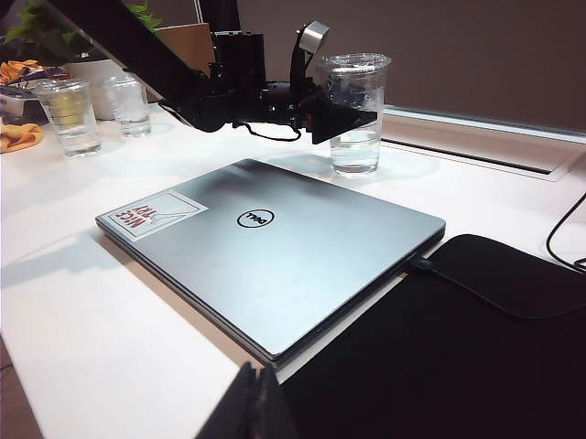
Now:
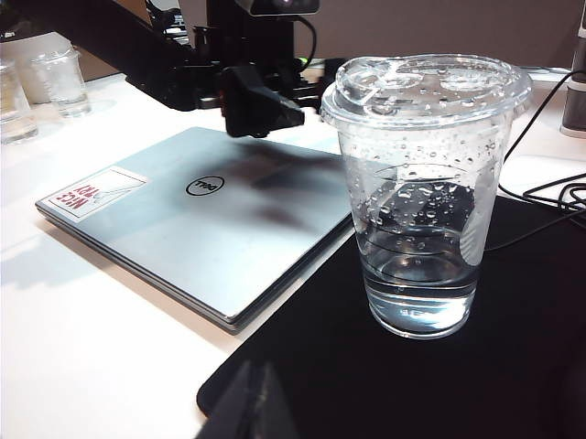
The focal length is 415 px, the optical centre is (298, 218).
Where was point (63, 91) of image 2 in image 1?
[128, 112]
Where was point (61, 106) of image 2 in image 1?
[124, 125]
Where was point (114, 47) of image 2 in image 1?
moved
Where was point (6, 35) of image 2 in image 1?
[82, 55]
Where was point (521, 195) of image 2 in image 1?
[572, 263]
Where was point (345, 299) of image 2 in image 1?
[388, 352]
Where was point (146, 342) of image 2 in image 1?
[191, 368]
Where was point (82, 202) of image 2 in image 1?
[140, 222]
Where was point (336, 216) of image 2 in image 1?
[383, 265]
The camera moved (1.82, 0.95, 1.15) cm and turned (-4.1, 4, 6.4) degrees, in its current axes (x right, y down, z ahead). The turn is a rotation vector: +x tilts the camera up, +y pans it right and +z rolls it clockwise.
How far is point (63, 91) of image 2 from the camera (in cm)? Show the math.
In image 1: (128, 112)
Lens distortion: small
Corrected for the turn = (128, 112) rotated by (4.1, -4, -6.4) degrees = (76, 98)
Shift in x = 76 - 63 = 13 px
Pixels from centre = 76 - 298 = -222 px
Depth = (focal length * move right - pixels from centre * move ahead) / shift = (415 * 1.82 - (-222) * 1.15) / 13 = (755.3 - (-255.3)) / 13 = 1010.6 / 13 = 77.7 cm
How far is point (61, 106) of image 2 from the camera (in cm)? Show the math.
In image 1: (124, 125)
Lens distortion: small
Corrected for the turn = (124, 125) rotated by (4.1, -4, -6.4) degrees = (74, 112)
Shift in x = 74 - 61 = 13 px
Pixels from centre = 74 - 298 = -224 px
Depth = (focal length * move right - pixels from centre * move ahead) / shift = (415 * 1.82 - (-224) * 1.15) / 13 = (755.3 - (-257.6)) / 13 = 1012.9 / 13 = 77.9 cm
